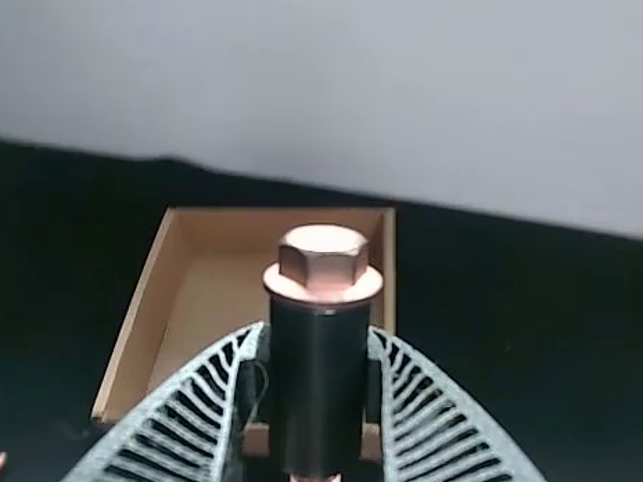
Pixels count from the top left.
**Question:** Determine the distance from the spot at pixel 405,22 to the spot at pixel 216,35. Give it in cm. A rough figure will do. Leave out the unit.
**Answer:** 14

**Question:** Need the closer of the spot at pixel 189,398 and the spot at pixel 621,297 to the camera.
**Answer:** spot at pixel 189,398

**Question:** Depth of the spot at pixel 405,22 from the viewer, in cm? A rough figure will do. Leave out the unit.
**Answer:** 40

**Question:** Camera-to-spot at pixel 288,137 range, in cm? A rough figure will do. Leave out the unit.
**Answer:** 50

**Question:** How far off is the spot at pixel 56,230 from whoever took this picture, in cm? A rough figure will do. Leave out the unit.
**Answer:** 52

**Question:** I'd like the distance from the camera to the spot at pixel 216,35. Give it in cm. A rough figure will do. Leave out the unit.
**Answer:** 45

**Question:** Compute the depth of the spot at pixel 100,114 in camera coordinates. Give it in cm. A rough figure will do. Leave out the unit.
**Answer:** 55

**Question:** Measure the straight-line distance from the spot at pixel 288,137 to the spot at pixel 189,398. Give it in cm. A rough figure will do. Leave out the unit.
**Answer:** 40

